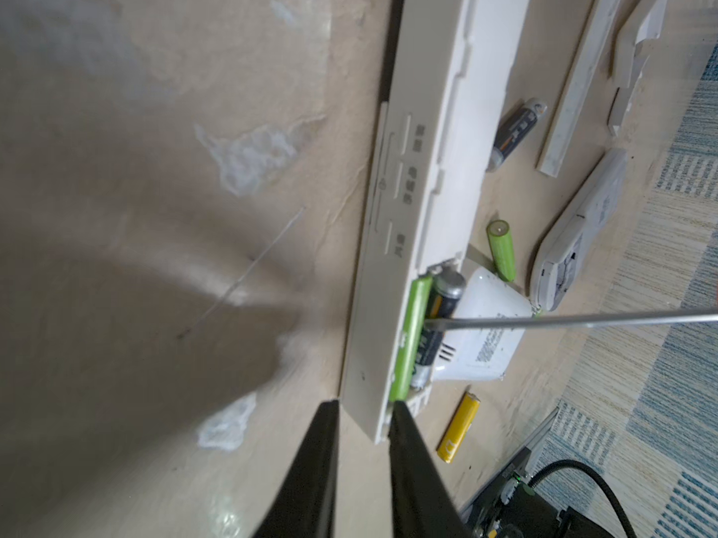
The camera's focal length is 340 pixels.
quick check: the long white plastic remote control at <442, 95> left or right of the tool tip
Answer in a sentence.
That's right.

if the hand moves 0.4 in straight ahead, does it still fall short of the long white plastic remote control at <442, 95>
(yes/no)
Yes.

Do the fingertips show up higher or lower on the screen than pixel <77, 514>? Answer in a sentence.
In the picture, the fingertips appear higher than pixel <77, 514>.

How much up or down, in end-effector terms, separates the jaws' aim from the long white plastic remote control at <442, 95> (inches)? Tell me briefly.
Around 3.1 in up, I think.

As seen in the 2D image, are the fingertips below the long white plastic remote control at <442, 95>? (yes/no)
Yes.

